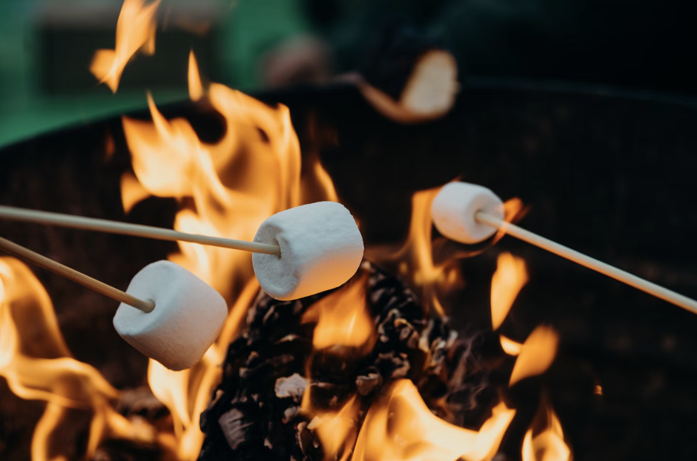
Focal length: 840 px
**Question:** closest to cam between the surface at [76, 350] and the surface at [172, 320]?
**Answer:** The surface at [172, 320]

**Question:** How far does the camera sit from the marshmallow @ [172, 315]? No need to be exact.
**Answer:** ~24 cm

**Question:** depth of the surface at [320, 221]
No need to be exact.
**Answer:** ~24 cm

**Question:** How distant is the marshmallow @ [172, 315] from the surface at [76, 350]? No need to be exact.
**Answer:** ~10 cm

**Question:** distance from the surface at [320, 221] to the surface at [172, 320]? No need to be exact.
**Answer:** ~5 cm

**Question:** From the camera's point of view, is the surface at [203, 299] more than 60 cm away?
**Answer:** No

